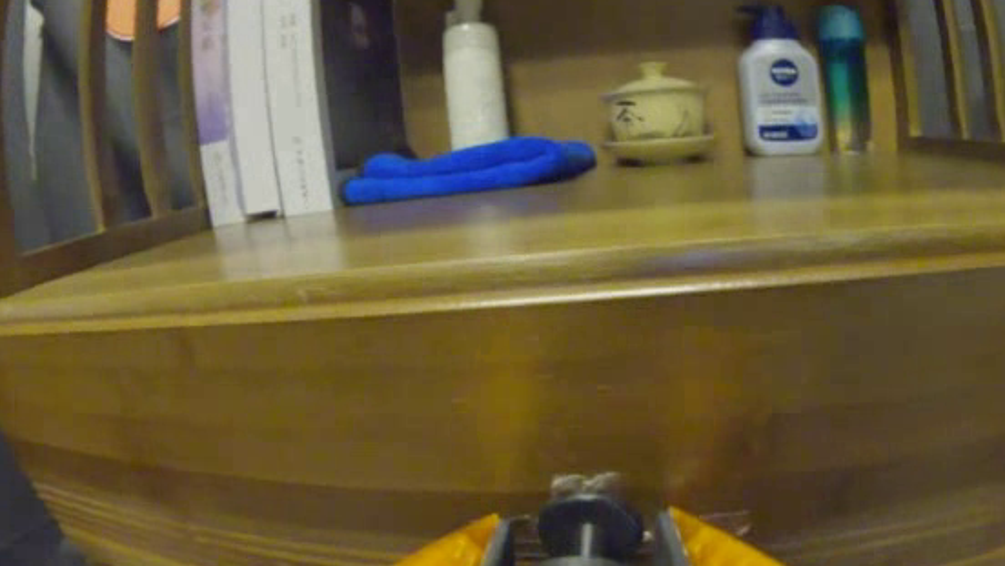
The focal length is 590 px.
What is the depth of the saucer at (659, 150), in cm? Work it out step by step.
Actual size ≈ 7.0 cm
Edge pixels: (611, 154), (711, 146)
Size in the image = √((711 - 611)² + (154 - 146)²) = 100 px
Depth = focal length · actual size / size in the image = 590 · 7.0 / 100 = 41.3 cm
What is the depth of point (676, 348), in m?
0.129
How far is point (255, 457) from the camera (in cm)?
14.7
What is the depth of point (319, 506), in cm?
15.1
